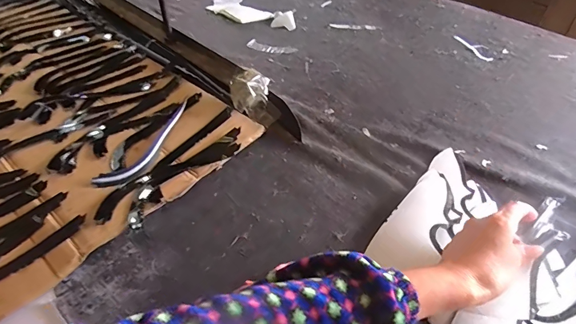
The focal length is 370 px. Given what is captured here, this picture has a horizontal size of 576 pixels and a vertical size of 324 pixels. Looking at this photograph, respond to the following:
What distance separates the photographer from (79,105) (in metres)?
0.618

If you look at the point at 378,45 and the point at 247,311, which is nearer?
the point at 247,311

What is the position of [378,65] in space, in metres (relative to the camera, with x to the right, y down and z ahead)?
(0.174, -0.186, 0.711)

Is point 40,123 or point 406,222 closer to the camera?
point 406,222

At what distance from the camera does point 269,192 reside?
1.618ft

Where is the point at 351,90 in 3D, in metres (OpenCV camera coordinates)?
(0.113, -0.126, 0.652)

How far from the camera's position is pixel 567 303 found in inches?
15.14

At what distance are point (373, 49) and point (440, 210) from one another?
16.66 inches

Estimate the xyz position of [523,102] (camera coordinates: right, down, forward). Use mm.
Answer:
(399, -100, 626)

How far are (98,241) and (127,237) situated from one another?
3.2cm

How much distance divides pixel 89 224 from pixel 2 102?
347mm

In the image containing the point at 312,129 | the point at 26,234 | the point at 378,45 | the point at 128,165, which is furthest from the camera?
the point at 378,45

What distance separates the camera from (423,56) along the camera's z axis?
74.0 cm

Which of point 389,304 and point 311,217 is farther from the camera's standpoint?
point 311,217

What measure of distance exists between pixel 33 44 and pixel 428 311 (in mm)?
901

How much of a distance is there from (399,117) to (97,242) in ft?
1.543

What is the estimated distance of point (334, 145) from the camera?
553mm

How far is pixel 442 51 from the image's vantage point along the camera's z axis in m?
0.747

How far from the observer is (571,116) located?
600mm

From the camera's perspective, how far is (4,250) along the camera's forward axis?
429 mm

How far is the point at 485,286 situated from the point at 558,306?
148 millimetres

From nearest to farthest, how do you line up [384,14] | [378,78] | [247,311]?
[247,311] < [378,78] < [384,14]

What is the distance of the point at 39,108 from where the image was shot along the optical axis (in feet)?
1.969
